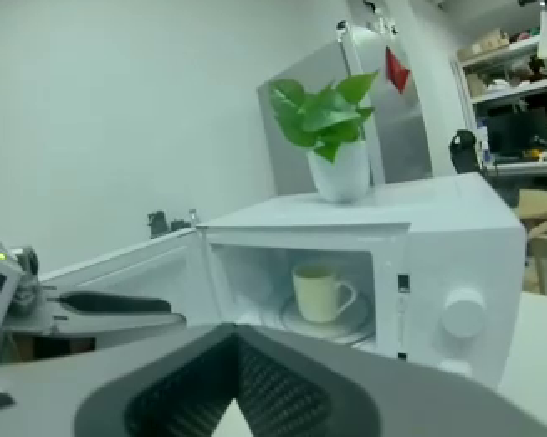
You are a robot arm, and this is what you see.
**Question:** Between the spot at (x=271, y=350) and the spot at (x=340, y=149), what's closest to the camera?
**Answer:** The spot at (x=271, y=350)

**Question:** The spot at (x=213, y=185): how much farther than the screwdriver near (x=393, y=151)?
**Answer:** I can't see the screwdriver here.

